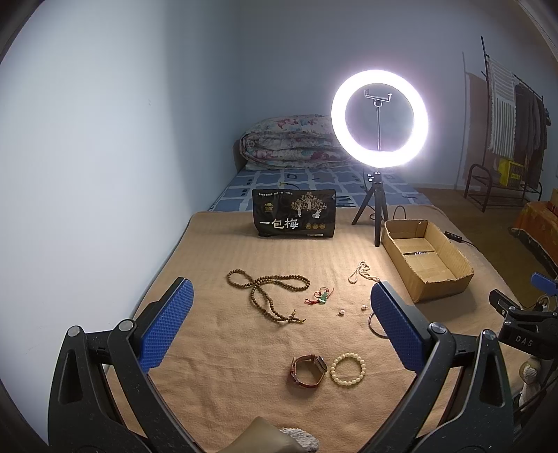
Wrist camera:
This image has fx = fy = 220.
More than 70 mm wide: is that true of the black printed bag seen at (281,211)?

Yep

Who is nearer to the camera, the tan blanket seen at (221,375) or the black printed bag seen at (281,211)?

the tan blanket

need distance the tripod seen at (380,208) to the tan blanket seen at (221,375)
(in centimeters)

It comes to 55.8 cm.

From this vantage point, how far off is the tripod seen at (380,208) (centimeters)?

56.4 cm.

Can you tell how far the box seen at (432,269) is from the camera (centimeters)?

The camera is 43.8 cm from the box seen at (432,269).

